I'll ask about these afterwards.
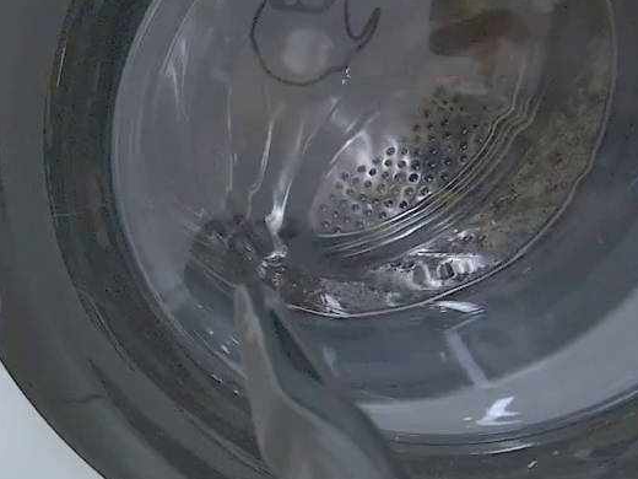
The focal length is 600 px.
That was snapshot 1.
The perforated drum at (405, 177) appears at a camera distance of 15 in.
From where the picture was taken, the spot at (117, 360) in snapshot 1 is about 13 in away.
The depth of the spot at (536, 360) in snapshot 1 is 16 in.
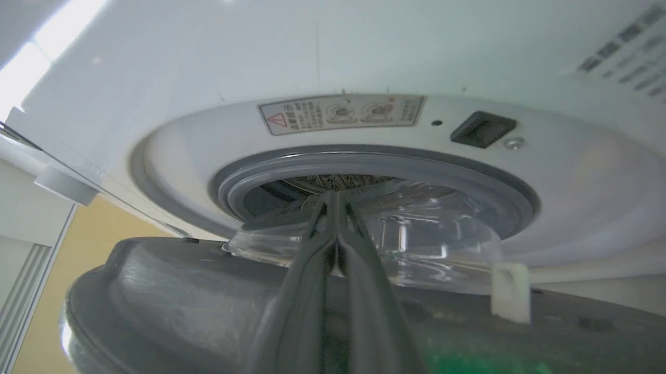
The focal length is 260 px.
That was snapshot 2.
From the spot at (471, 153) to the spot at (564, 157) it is 2 in.
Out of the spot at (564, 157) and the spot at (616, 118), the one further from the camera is the spot at (564, 157).
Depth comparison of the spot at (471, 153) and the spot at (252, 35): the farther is the spot at (471, 153).
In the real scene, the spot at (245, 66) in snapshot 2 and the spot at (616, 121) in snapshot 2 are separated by 5 in, point to point.
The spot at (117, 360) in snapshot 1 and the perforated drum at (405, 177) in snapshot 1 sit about 8 in from each other.
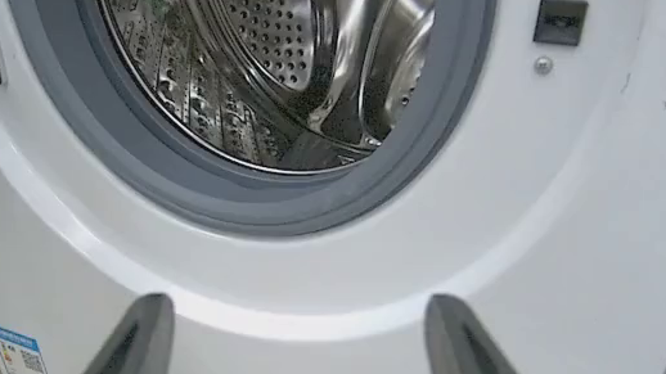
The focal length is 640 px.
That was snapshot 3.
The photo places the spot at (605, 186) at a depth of 13 in.
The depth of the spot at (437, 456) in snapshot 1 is 16 in.
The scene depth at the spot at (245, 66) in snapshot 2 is 3 in.
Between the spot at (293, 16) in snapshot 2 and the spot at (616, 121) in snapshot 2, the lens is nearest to the spot at (293, 16) in snapshot 2.
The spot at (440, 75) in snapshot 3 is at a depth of 14 in.
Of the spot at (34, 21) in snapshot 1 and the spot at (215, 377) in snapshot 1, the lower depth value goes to the spot at (34, 21) in snapshot 1.
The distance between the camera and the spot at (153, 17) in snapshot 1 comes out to 12 in.
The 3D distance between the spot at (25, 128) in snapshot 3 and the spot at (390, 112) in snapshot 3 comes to 17 in.
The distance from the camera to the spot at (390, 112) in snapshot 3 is 31 in.
